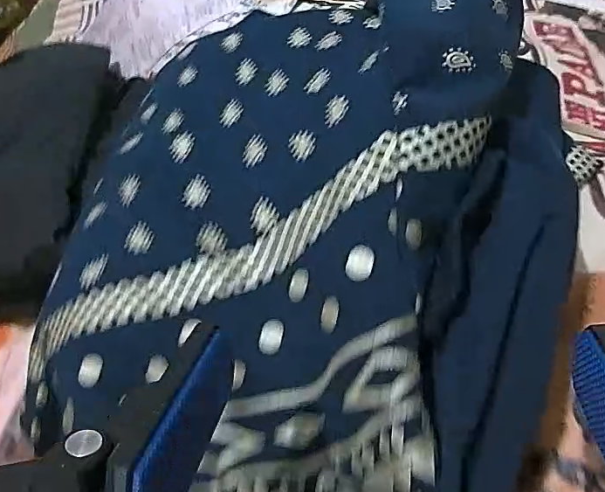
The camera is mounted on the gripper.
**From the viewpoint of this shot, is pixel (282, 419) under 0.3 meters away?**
yep

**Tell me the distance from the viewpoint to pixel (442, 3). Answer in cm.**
18.6 centimeters

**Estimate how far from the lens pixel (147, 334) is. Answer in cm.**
17.7 centimeters

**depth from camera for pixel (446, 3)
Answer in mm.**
185 millimeters

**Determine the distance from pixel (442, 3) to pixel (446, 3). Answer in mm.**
2 millimeters

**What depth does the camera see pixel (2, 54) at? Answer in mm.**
985 millimeters

